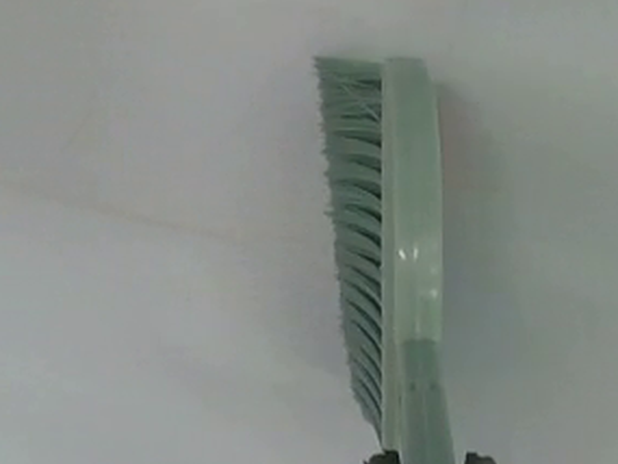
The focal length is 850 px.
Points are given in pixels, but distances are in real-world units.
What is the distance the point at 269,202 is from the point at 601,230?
4.42 inches

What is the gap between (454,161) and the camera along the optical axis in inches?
9.54

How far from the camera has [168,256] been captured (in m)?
0.325

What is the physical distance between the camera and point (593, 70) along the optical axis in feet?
0.692

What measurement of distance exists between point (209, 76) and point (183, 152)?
0.100 ft

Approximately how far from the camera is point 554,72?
21.7cm

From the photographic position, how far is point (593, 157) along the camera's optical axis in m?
0.218

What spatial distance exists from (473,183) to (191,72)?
102mm

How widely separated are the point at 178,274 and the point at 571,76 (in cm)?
16.8

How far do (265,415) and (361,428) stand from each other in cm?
4.4

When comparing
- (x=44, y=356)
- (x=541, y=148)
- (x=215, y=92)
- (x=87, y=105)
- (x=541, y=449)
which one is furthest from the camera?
(x=44, y=356)

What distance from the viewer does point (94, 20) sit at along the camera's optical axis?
1.003 feet

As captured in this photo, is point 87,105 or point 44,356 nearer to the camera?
point 87,105

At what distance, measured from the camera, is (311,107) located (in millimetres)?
265

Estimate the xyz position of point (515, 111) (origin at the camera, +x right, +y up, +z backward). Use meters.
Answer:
(0.055, 0.032, -0.227)

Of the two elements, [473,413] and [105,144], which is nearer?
[473,413]

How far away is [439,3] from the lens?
9.07 inches

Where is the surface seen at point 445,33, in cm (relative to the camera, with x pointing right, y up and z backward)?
(3.7, 5.2, -23.2)

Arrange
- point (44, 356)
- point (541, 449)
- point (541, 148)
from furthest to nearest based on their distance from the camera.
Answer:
point (44, 356)
point (541, 449)
point (541, 148)

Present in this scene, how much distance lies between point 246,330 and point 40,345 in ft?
0.403

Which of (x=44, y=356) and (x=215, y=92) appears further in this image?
(x=44, y=356)

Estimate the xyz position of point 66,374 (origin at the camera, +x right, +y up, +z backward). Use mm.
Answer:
(-105, -63, -388)

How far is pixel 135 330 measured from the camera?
1.149ft
